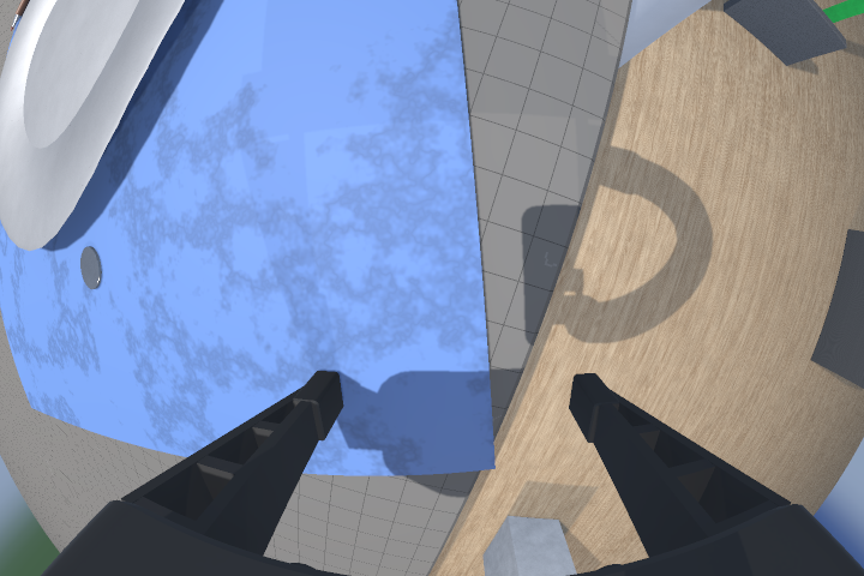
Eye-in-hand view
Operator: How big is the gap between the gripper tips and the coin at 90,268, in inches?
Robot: 6.9
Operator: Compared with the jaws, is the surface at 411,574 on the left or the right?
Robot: left
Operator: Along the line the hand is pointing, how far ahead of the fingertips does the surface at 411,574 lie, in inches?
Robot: 0.2
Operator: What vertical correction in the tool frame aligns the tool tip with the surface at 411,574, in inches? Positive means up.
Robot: -4.7
